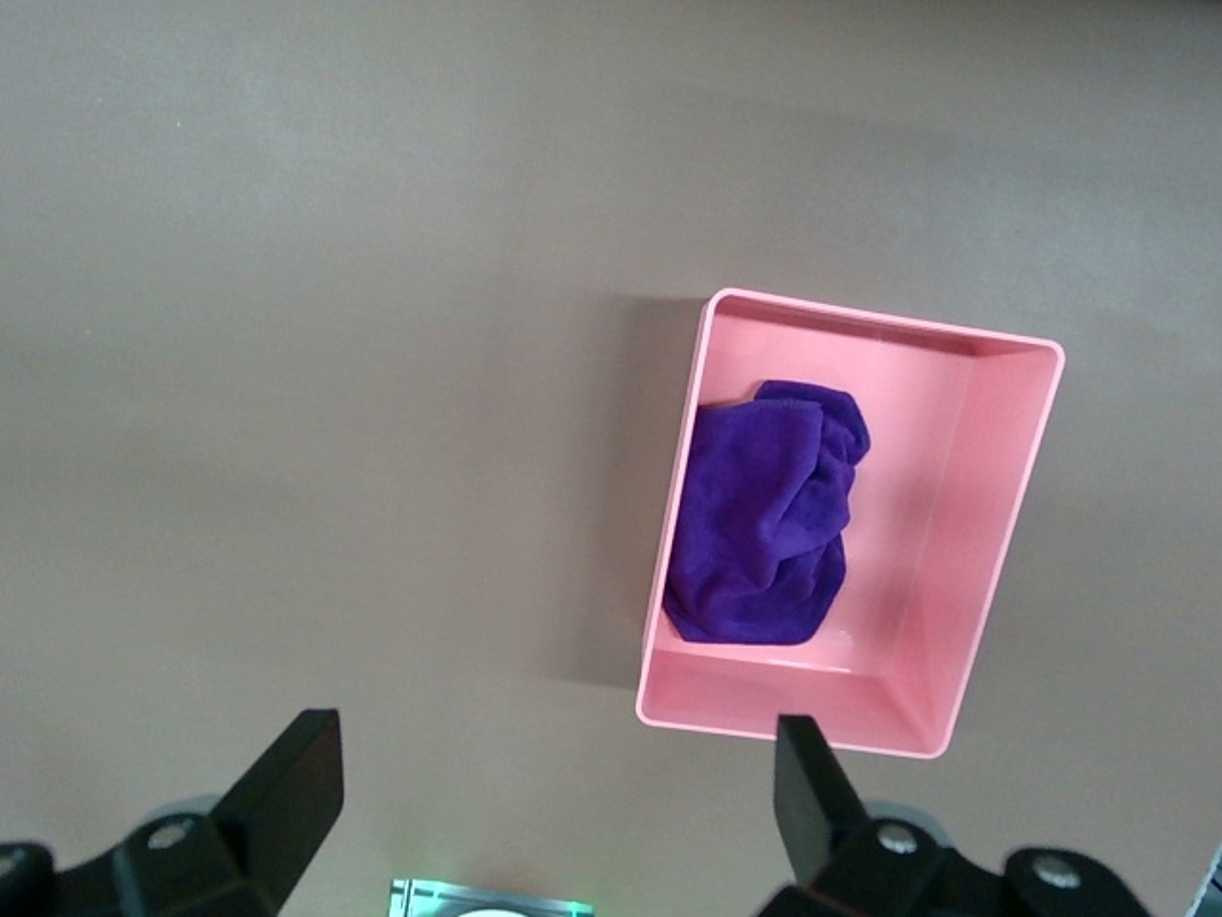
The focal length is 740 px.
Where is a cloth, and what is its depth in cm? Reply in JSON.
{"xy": [757, 554], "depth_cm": 59.2}
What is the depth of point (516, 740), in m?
0.666
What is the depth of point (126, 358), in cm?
57.3
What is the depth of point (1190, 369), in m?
0.589
